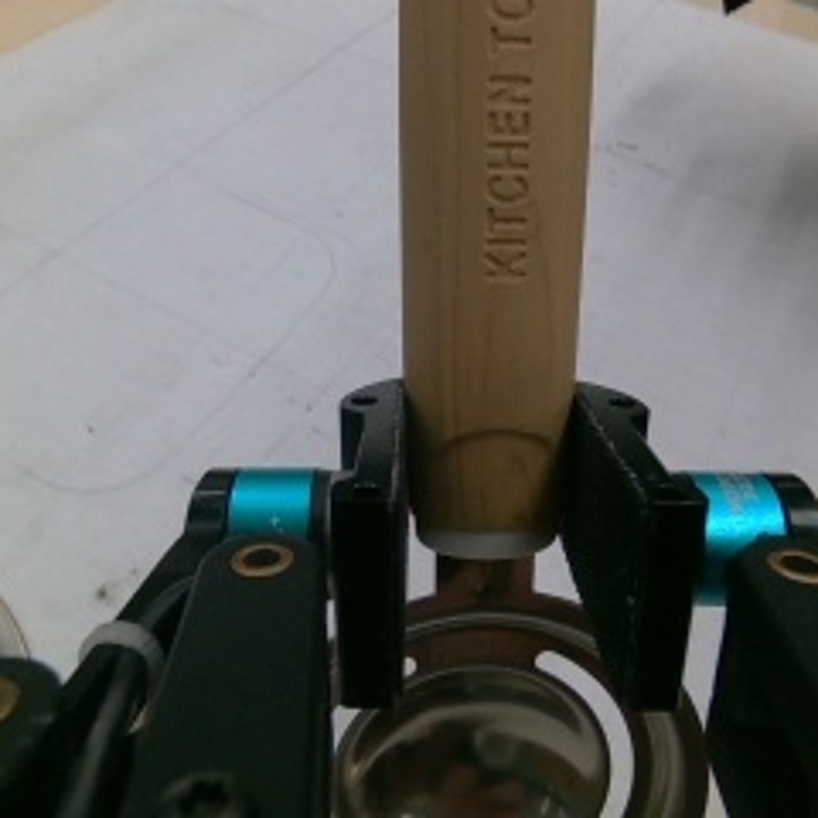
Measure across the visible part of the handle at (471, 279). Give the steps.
True span ≈ 2.2 cm
Edges: (403, 279), (581, 279)
Span in pixels = 581 - 403 = 178 px
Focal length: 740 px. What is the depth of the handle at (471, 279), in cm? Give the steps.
Depth = focal length × true span / span in pixels = 740 × 2.2 / 178 = 9.1 cm
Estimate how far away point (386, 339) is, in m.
0.276
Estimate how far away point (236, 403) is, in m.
0.251
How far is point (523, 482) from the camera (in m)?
0.096
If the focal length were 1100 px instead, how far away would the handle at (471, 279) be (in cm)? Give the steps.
Depth = focal length × true span / span in pixels = 1100 × 2.2 / 178 = 13.6 cm
